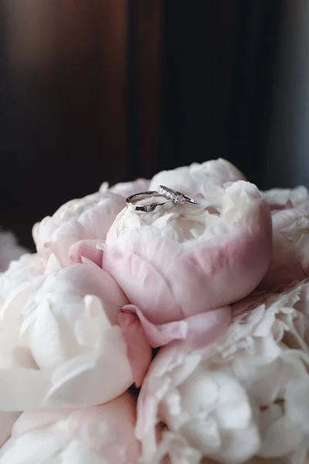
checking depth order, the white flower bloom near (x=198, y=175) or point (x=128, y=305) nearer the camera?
point (x=128, y=305)
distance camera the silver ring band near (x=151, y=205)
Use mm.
286 mm
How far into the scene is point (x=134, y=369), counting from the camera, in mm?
258 mm
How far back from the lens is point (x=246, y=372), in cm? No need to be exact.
25 cm
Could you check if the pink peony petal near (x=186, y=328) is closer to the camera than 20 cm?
no
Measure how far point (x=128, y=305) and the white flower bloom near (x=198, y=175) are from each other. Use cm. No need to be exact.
10 cm
